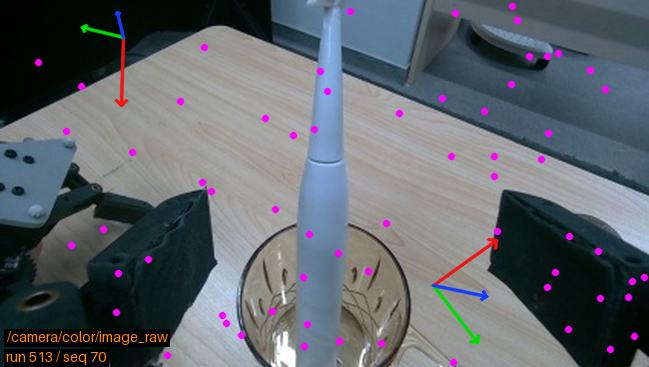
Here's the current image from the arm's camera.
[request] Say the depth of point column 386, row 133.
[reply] 36.5 cm.
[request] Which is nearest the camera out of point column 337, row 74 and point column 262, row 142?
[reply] Point column 337, row 74.
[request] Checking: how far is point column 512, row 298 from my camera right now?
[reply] 25.2 cm.
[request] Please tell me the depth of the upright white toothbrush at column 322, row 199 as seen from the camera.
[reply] 13.8 cm.
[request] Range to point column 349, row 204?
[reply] 30.3 cm.
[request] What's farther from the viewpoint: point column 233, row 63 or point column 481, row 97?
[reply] Point column 481, row 97.
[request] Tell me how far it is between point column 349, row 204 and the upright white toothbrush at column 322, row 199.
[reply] 16.7 cm.
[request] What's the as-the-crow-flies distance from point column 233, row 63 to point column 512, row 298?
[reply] 41.0 cm.
